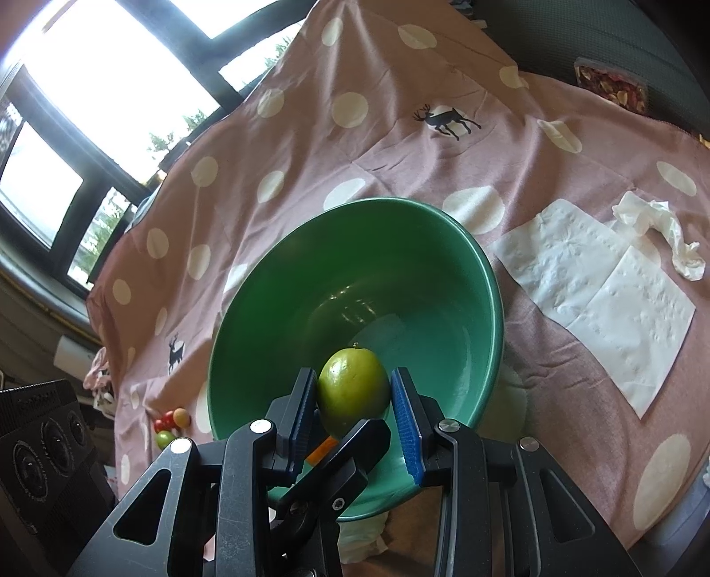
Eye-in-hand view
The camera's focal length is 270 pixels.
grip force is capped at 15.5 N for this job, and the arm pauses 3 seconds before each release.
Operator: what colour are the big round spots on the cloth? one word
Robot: cream
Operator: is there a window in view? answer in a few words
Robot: yes, at the upper left
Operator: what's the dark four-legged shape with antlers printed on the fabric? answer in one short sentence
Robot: it's a picture of a deer.
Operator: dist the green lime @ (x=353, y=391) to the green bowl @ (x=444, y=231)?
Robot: 99 mm.
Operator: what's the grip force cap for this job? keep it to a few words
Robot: 15.5 N
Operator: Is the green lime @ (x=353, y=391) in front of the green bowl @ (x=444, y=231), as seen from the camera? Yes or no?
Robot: Yes.
